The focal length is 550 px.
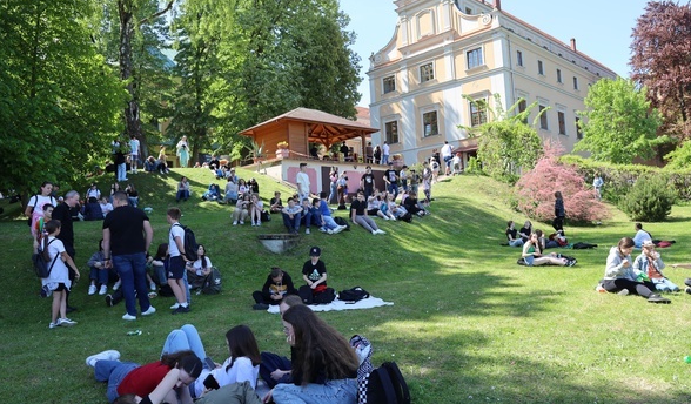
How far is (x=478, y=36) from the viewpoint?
132 ft

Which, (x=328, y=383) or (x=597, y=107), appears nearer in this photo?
(x=328, y=383)

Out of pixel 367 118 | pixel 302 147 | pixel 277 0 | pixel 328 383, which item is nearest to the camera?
pixel 328 383

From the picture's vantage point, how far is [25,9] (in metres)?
15.8

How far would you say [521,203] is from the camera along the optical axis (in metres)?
26.4

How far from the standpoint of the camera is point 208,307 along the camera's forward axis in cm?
1012

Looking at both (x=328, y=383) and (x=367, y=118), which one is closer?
(x=328, y=383)

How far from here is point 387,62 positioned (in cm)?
4628

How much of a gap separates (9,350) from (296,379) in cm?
470

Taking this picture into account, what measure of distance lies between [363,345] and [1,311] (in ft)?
27.2

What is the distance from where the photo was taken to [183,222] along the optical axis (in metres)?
16.9

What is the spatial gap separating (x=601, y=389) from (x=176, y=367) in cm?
364

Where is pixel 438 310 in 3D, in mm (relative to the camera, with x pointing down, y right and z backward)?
(1712, 1471, -8612)

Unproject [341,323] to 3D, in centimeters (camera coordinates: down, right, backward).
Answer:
(179, -6, -803)

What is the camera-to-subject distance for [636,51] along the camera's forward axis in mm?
41672

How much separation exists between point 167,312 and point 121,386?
4978 millimetres

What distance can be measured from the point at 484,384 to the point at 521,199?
22.7 m

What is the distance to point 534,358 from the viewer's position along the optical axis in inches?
227

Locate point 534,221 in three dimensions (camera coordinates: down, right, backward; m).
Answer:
(0.91, 8.79, -25.53)

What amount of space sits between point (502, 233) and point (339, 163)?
30.6ft

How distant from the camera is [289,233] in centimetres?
1537

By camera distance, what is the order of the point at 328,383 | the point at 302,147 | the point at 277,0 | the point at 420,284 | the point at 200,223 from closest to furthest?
1. the point at 328,383
2. the point at 420,284
3. the point at 200,223
4. the point at 302,147
5. the point at 277,0
